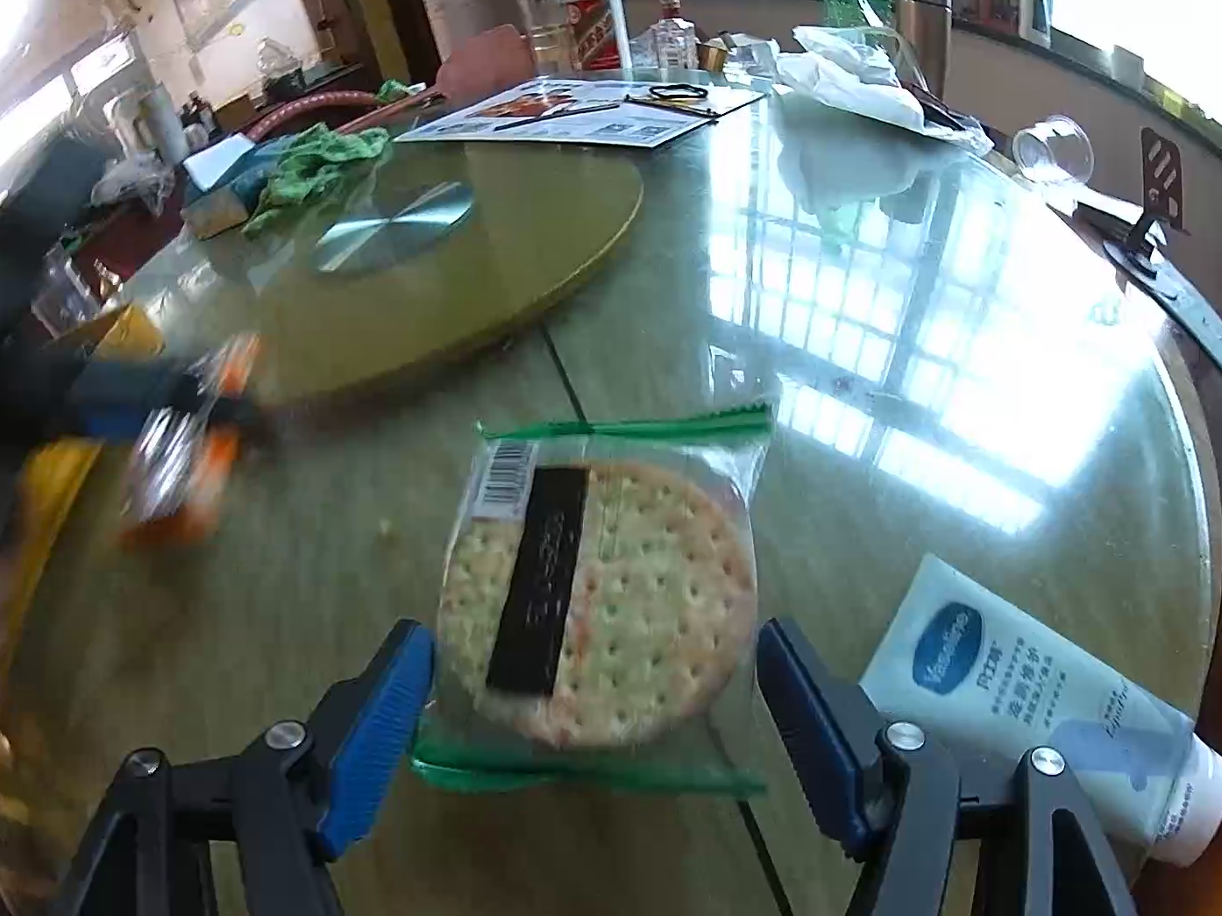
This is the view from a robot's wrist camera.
After a top-bottom mirror of this image, would the white tube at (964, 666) sit in the right or left half?
Right
If someone named the wrong side of the white tube for the green packet at (599, 584) from the camera's view, which side would a correction say: right or left?
Left
